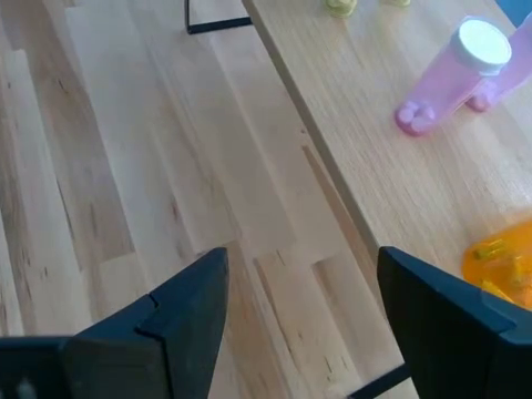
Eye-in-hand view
1. If the gripper pulled the white-capped pink bottle at [476, 53] sideways toward itself, which way would the white-capped pink bottle at [476, 53] slide, right or left, from the camera's view?
left
2. Which gripper side, right or left, should face the white-capped pink bottle at [476, 53] for a sideways push, as the camera sees it?
right
